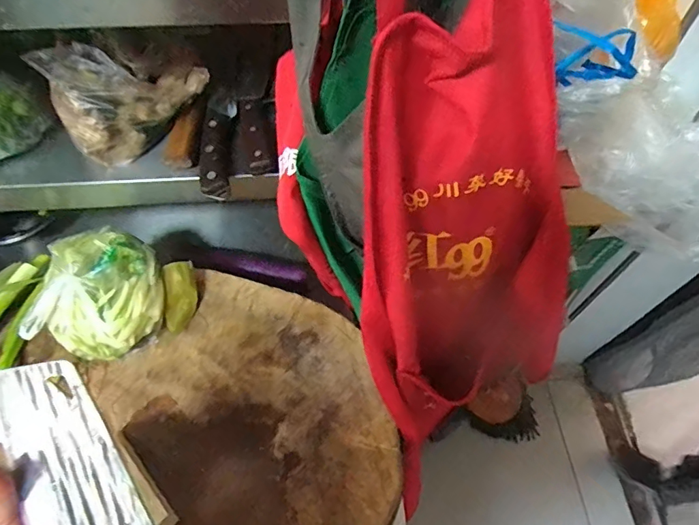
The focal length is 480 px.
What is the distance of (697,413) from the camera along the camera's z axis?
1.401 m

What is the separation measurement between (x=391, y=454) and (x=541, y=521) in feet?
3.114

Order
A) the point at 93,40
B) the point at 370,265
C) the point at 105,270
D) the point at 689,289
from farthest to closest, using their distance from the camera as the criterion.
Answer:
the point at 689,289 → the point at 105,270 → the point at 93,40 → the point at 370,265

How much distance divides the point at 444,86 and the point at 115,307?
0.410 meters

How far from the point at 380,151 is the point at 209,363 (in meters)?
0.335

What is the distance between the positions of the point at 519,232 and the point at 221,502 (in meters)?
0.401

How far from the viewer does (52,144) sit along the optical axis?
582 mm

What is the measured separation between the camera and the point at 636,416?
1.468 m

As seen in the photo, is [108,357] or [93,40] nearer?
[93,40]

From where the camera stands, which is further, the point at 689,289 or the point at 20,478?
the point at 689,289

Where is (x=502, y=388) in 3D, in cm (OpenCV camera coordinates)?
(41.1, 34.0, 128.1)

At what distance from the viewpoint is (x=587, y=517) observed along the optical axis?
1214 mm

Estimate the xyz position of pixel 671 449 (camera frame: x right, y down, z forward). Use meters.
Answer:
(0.960, 0.558, 1.422)

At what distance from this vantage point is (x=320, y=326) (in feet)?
1.880

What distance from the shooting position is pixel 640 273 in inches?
48.12

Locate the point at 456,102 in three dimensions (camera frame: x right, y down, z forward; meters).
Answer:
(0.082, -0.123, 0.368)

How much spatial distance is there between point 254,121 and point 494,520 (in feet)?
3.769

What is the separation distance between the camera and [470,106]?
37.0 cm

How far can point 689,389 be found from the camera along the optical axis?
4.631 ft

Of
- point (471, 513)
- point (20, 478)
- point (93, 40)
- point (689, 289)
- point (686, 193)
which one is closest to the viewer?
point (20, 478)

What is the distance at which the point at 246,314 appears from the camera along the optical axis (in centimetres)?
57.4

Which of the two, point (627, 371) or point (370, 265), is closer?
point (370, 265)

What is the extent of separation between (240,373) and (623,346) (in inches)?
46.02
